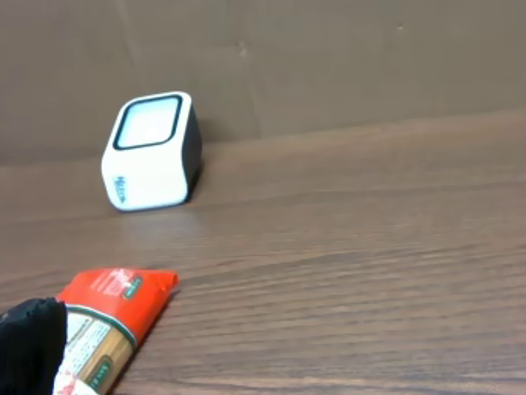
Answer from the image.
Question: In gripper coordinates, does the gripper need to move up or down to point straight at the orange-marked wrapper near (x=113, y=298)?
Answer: down

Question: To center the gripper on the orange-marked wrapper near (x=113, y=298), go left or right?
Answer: left

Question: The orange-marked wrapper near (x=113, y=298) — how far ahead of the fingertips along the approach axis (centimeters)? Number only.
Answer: 20.6

